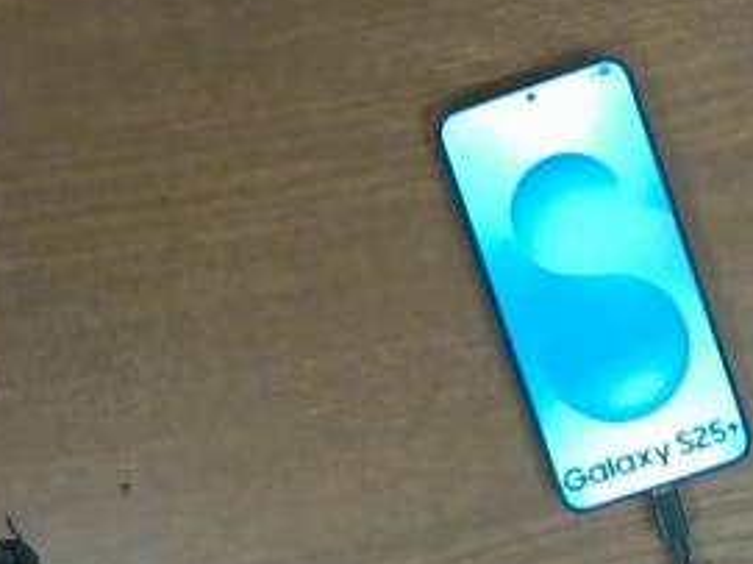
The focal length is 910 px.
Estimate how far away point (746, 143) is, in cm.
34.5
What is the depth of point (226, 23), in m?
0.34
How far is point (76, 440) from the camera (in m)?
0.35
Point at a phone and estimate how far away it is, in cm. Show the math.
Pixel: (554, 165)
Edges: (527, 88), (662, 485)
Apparent size = sqrt((662 - 527)**2 + (485 - 88)**2) = 419 px
Physical size ~ 15.7 cm
Distance from the camera = focal length * physical size / apparent size = 910 * 15.7 / 419 = 34.1 cm
